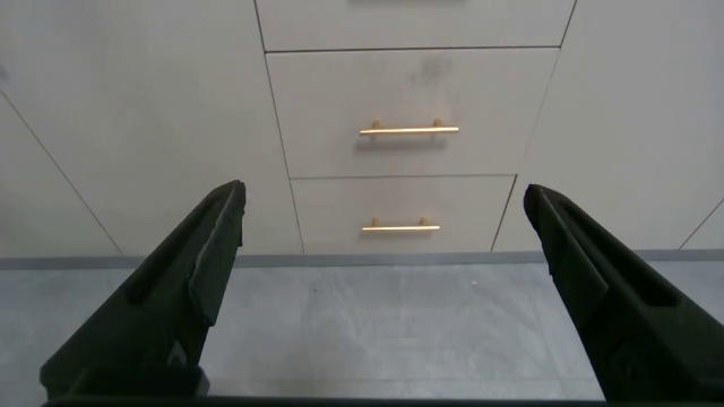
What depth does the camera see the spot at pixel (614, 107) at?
approx. 56.6 cm
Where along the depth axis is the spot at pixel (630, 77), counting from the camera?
approx. 53.1 cm
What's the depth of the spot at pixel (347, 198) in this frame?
approx. 69.0 cm
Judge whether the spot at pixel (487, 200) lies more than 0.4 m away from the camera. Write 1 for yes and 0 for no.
1
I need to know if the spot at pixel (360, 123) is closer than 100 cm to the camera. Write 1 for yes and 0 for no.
1
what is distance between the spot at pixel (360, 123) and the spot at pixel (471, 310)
approx. 49.2 cm
